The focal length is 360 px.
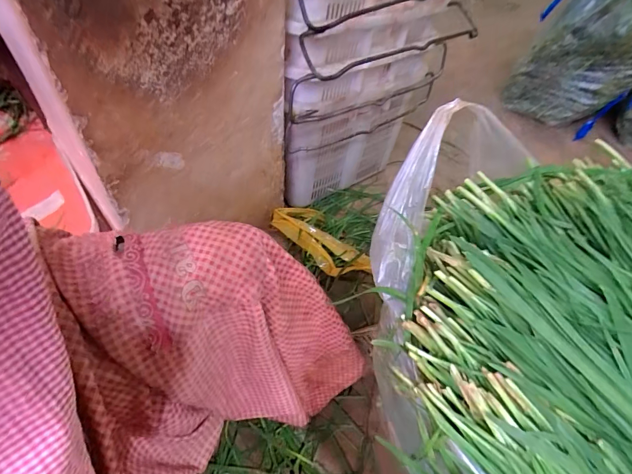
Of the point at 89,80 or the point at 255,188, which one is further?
the point at 255,188

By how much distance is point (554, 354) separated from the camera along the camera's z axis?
28.5 cm

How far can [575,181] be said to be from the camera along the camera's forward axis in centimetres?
37.8

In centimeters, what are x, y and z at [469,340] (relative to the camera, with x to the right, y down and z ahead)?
(13.1, 8.8, 30.8)

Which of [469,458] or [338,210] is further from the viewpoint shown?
[338,210]

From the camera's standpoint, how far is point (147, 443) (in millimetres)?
449

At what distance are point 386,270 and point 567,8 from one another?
1305 millimetres

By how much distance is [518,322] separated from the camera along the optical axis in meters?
0.294

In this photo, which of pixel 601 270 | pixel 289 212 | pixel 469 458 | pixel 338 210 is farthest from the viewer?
pixel 338 210

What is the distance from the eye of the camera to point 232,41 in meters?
0.575

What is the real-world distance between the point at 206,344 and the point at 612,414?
0.381 meters

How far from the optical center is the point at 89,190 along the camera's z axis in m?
0.871

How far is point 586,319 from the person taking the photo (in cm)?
30.7

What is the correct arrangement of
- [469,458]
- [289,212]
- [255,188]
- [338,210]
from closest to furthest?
1. [469,458]
2. [255,188]
3. [289,212]
4. [338,210]

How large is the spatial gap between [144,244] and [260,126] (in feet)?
1.324

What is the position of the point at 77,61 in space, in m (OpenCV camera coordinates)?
(-0.303, -0.224, 0.461)

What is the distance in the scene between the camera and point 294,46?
652mm

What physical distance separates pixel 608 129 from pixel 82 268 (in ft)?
5.490

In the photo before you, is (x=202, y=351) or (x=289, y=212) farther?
(x=289, y=212)

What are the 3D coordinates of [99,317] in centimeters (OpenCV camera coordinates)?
(-21.4, 7.9, 35.9)

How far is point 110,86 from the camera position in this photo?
1.646ft

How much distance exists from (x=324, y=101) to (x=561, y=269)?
0.589 m

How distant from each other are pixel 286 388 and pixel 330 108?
0.561 meters
